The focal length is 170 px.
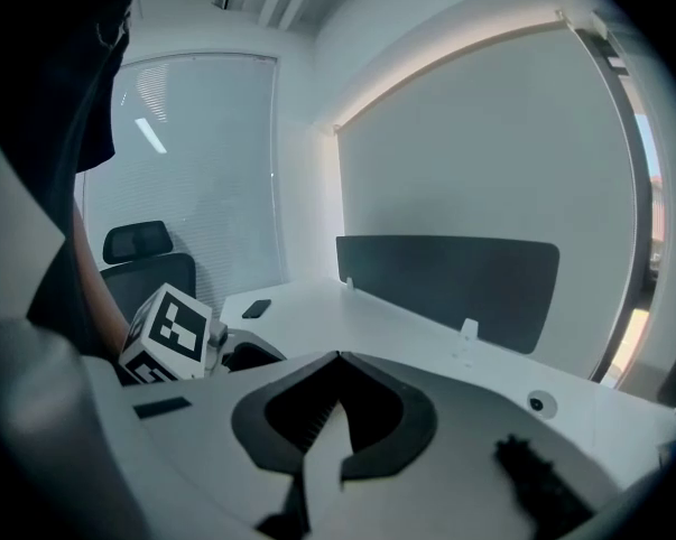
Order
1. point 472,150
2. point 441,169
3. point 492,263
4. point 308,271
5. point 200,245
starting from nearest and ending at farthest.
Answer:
1. point 492,263
2. point 472,150
3. point 441,169
4. point 200,245
5. point 308,271

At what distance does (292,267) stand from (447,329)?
866 millimetres

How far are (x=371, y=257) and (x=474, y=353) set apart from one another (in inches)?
17.70

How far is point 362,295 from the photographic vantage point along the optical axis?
0.712m

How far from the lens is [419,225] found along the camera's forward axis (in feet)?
2.044

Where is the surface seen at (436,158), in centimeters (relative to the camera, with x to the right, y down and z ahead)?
(35.7, -40.5, 49.2)

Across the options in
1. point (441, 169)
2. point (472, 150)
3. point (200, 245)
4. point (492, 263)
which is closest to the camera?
point (492, 263)

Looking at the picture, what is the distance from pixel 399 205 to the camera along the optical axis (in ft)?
2.246

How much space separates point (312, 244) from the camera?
41.51 inches

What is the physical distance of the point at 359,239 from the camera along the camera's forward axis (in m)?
0.672

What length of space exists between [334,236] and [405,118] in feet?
2.556

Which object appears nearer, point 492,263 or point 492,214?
point 492,263

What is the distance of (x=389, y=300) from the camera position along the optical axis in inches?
23.44

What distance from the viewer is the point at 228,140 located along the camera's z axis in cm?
71.7

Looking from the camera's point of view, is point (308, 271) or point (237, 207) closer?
point (237, 207)

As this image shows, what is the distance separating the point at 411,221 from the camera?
0.649 m

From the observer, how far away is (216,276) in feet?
2.680

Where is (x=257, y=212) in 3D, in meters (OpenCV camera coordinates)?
(-0.460, -0.327, 0.881)

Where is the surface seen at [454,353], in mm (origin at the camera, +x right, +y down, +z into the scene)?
(268, 195, 321)

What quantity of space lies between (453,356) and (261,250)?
3.218 ft

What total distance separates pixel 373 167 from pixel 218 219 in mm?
862

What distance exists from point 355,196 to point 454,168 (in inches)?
22.20
